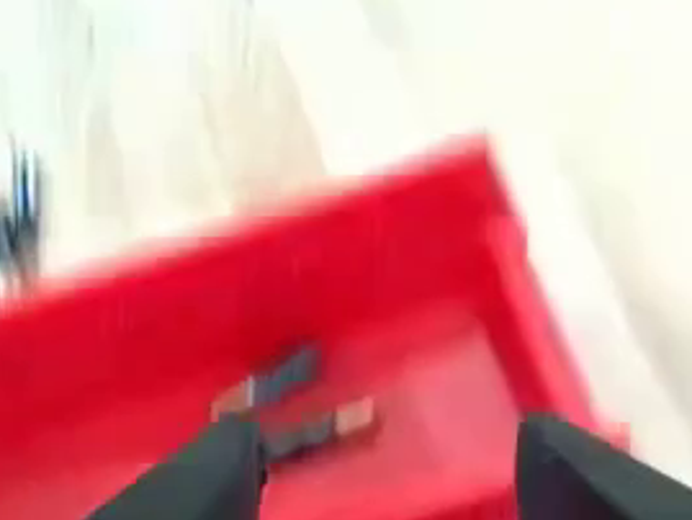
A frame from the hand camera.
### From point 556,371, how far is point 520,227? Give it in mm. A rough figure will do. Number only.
55

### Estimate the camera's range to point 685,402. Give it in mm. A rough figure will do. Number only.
329

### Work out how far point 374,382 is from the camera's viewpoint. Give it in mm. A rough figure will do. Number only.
343

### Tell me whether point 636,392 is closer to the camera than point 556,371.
no

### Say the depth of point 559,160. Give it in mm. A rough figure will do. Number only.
381

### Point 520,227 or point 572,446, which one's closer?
point 572,446

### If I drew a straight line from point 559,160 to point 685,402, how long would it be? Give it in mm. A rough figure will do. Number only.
119

